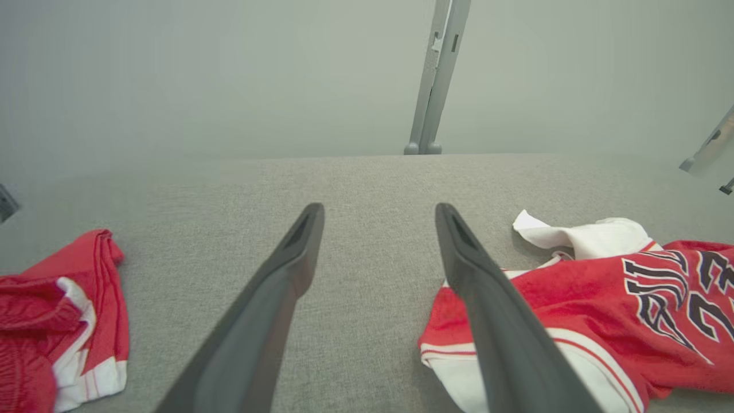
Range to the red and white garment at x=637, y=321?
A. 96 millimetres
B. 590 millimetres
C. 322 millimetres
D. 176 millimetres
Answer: D.
